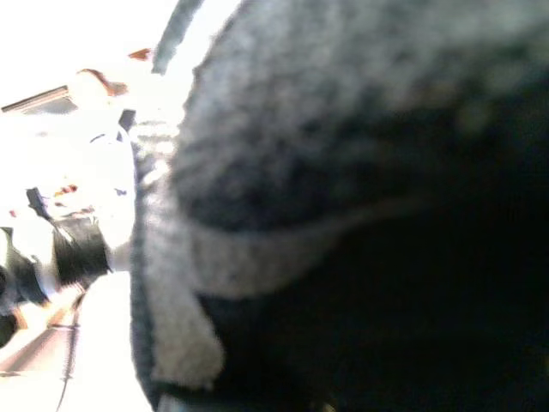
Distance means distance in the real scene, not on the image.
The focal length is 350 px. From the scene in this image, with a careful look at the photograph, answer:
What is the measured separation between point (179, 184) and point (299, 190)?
0.082ft

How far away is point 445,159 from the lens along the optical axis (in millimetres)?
55

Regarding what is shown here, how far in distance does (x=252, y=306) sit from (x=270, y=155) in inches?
1.08

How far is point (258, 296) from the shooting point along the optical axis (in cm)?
6.4

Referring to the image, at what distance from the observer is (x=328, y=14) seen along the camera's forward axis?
0.061m

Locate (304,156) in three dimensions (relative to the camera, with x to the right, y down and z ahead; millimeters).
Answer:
(5, -8, 60)

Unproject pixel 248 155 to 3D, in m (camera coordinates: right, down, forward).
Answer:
(-0.005, -0.008, 0.064)

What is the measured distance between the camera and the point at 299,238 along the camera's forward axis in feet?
0.201

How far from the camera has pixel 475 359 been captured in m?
0.057

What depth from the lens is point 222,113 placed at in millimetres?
68

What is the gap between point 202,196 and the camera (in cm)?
6.7

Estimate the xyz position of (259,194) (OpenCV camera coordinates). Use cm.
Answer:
(-0.3, -0.1, 6.3)

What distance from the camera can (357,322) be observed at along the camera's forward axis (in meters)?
0.061

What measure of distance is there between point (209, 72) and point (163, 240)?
36mm

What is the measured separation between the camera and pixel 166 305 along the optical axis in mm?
71

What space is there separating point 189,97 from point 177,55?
0.020 metres

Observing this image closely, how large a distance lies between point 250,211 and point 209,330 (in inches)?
0.96

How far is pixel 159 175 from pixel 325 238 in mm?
38
